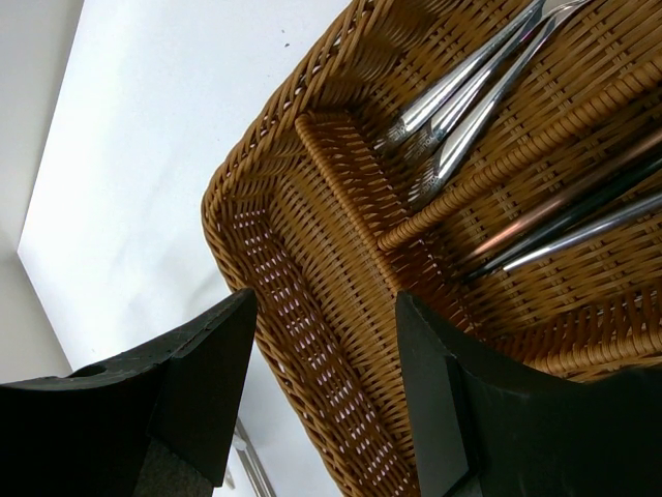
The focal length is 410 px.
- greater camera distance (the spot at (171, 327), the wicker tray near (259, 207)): the spot at (171, 327)
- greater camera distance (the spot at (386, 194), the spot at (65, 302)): the spot at (65, 302)
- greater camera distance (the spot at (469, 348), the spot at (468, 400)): the spot at (469, 348)
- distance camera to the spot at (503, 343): 23.1cm
